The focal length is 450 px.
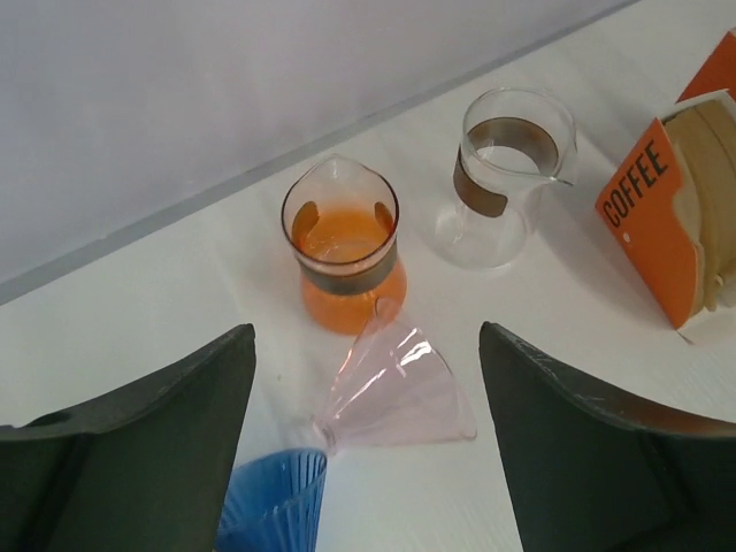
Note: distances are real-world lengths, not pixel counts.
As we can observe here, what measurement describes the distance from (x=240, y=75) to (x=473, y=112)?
0.18 m

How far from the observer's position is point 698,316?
1.215 feet

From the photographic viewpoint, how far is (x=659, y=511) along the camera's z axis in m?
0.06

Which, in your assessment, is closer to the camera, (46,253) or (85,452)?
(85,452)

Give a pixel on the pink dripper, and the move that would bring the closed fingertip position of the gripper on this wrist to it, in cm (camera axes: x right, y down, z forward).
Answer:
(397, 385), offset (2.2, 6.7, 20.8)

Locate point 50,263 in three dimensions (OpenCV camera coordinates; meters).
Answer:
(-0.297, -0.015, 0.411)

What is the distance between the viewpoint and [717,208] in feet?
0.99

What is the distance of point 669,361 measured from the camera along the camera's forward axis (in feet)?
1.18

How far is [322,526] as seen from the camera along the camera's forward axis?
321 mm

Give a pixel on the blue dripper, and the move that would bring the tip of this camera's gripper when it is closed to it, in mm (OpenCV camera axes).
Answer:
[269,500], offset (-67, 130, 149)

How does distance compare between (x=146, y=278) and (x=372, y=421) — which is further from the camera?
(x=146, y=278)

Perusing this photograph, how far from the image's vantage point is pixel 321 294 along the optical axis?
325mm

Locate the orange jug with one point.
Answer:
(343,258)

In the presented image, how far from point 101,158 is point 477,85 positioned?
365mm

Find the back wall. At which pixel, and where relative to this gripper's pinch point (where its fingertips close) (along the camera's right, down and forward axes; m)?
(229, 93), offset (-0.111, -0.165, 0.205)

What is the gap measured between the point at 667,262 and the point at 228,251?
36.2 cm

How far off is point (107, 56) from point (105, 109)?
0.04 m

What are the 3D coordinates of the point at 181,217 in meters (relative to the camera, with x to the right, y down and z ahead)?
(-0.181, -0.059, 0.425)

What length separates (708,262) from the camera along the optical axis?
1.025ft

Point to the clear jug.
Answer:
(506, 171)

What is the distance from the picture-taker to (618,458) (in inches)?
2.62

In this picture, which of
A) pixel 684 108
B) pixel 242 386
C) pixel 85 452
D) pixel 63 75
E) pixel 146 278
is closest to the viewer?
pixel 85 452
